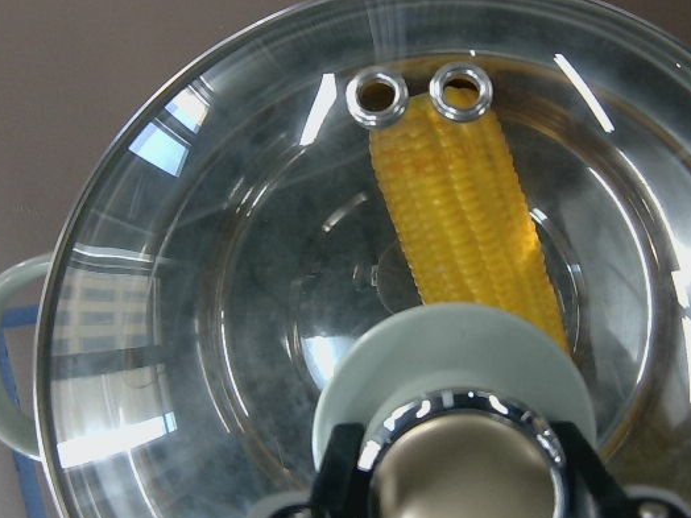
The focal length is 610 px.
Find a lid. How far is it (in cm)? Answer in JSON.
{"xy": [230, 256], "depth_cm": 23.5}
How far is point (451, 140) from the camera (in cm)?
21.5
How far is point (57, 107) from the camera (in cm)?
30.4
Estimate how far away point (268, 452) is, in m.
0.250
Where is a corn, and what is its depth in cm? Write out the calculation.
Pixel: (447, 178)
Edges: (404, 252), (528, 211)
Size in the image = √((528 − 404)² + (252 − 211)²) = 131 px
Real size ≈ 4.9 cm
Depth = focal length × real size ÷ size in the image = 610 × 4.9 ÷ 131 = 22.8 cm
